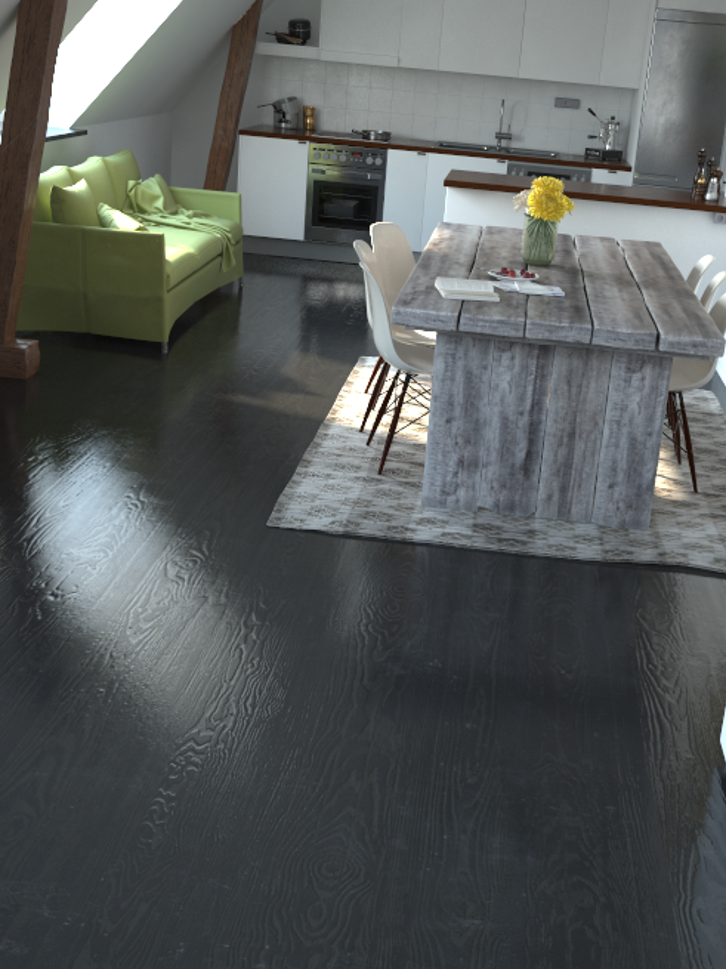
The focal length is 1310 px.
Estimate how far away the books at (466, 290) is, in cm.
478.6
